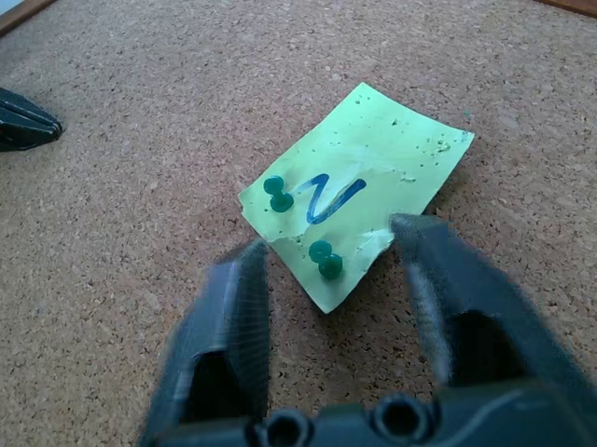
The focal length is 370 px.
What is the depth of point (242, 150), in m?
0.15
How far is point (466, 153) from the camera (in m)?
0.13
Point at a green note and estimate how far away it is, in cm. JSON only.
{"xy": [380, 158], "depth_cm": 13.3}
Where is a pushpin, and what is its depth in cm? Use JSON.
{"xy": [281, 202], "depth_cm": 13.0}
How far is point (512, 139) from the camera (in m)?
0.13
